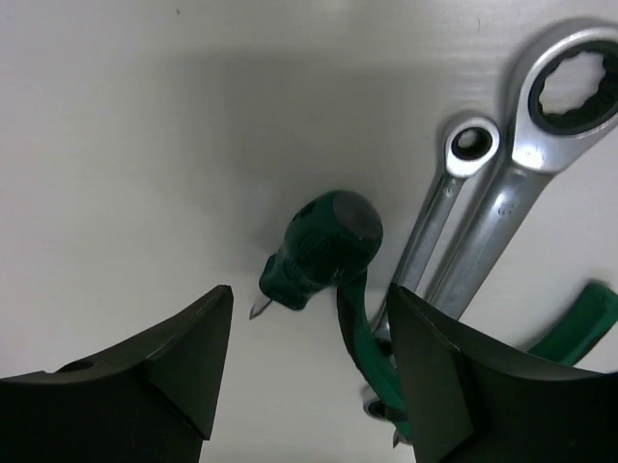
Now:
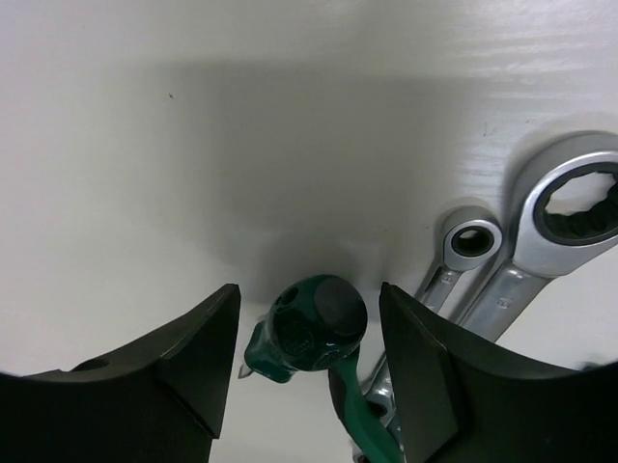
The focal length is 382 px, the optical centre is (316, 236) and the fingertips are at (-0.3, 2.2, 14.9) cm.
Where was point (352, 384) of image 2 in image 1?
[361, 311]
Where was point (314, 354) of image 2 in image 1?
[330, 268]
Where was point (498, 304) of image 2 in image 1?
[500, 213]
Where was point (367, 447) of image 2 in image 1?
[379, 384]
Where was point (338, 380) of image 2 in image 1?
[347, 306]
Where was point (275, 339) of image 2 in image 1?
[294, 253]
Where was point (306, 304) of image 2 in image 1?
[324, 214]
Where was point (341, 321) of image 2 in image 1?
[357, 230]
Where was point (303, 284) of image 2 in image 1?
[317, 198]
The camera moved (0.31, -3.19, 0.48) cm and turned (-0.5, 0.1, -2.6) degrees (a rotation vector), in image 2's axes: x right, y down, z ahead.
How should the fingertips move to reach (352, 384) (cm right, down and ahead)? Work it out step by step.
In image 1: (361, 311)
Lens distortion: small
With the camera's turn undone = (361, 311) rotated by (0.5, -0.1, 2.6) degrees = (357, 309)
Disparity in y = 309 − 384 = -75 px
Pixels from centre = 309 − 236 = 73 px
Depth = (focal length × move down − pixels from centre × move ahead) / disparity = (382 × (-3.19) − 73 × 0.48) / (-75) = (-1218.58 − 35.04) / (-75) = -1253.62 / (-75) = 16.7 cm
Right of the camera = (x − centre x) × depth / focal length = (352 − 316) × 16.7 / 382 = 1.6 cm
Down from the camera = (y − centre y) × depth / focal length = (384 − 236) × 16.7 / 382 = 6.5 cm
From the fingertips = (right, down, depth) − fingertips = (1.6, 6.5, 16.7) − (-0.3, 2.2, 14.9) = (1.9, 4.3, 1.8) cm
Between the fingers? no
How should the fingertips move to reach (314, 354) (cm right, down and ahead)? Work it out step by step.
In image 1: (330, 268)
Lens distortion: small
With the camera's turn undone = (330, 268) rotated by (0.5, -0.1, 2.6) degrees = (328, 265)
Disparity in y = 265 − 354 = -89 px
Pixels from centre = 265 − 236 = 29 px
Depth = (focal length × move down − pixels from centre × move ahead) / disparity = (382 × (-3.19) − 29 × 0.48) / (-89) = (-1218.58 − 13.92) / (-89) = -1232.5 / (-89) = 13.8 cm
Right of the camera = (x − centre x) × depth / focal length = (314 − 316) × 13.8 / 382 = -0.1 cm
Down from the camera = (y − centre y) × depth / focal length = (354 − 236) × 13.8 / 382 = 4.3 cm
From the fingertips = (right, down, depth) − fingertips = (-0.1, 4.3, 13.8) − (-0.3, 2.2, 14.9) = (0.2, 2.1, -1.1) cm
Between the fingers? yes
